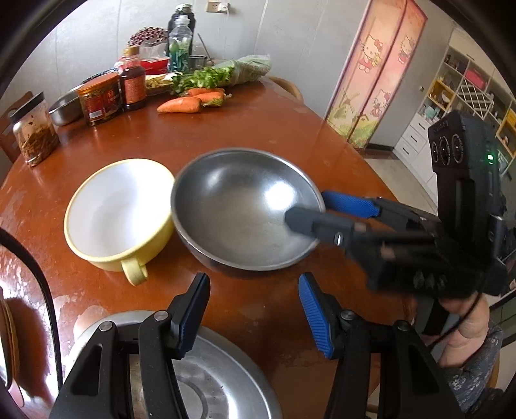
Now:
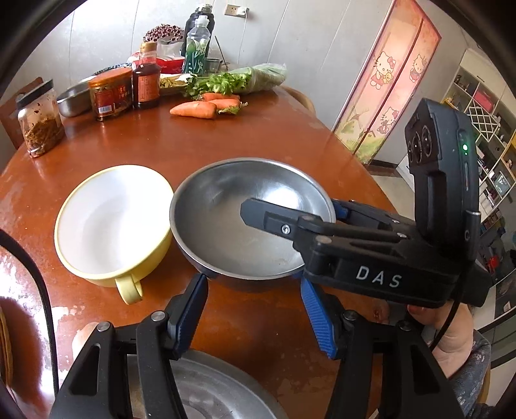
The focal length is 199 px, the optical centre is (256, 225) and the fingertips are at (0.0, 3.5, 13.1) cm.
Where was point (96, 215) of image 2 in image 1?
[103, 206]
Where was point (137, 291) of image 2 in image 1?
[142, 272]
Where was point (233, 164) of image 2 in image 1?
[222, 155]
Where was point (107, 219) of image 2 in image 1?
[113, 210]
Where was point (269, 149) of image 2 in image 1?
[257, 137]
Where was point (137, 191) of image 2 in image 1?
[140, 181]
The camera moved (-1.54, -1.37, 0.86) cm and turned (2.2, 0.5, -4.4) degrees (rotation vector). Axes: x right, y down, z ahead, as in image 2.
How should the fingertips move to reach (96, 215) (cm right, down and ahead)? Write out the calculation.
Match in image 1: (103, 206)
Lens distortion: too large to triangulate
Estimated depth ≈ 14.9 cm
Right of the camera ≈ -15.8 cm
Down from the camera ≈ -1.0 cm
Offset = (right, down, depth) − fingertips = (-15.8, -1.0, 14.9) − (0.0, 3.5, 13.1) = (-15.8, -4.5, 1.8) cm
Would closing now pinch that exact spot? no
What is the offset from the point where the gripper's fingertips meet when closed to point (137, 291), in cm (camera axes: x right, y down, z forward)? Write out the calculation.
Match in image 1: (142, 272)
Lens distortion: too large to triangulate
Estimated depth ≈ 11.6 cm
Right of the camera ≈ -8.3 cm
Down from the camera ≈ 4.6 cm
Offset = (right, down, depth) − fingertips = (-8.3, 4.6, 11.6) − (0.0, 3.5, 13.1) = (-8.3, 1.1, -1.5) cm
Would closing now pinch that exact spot? no
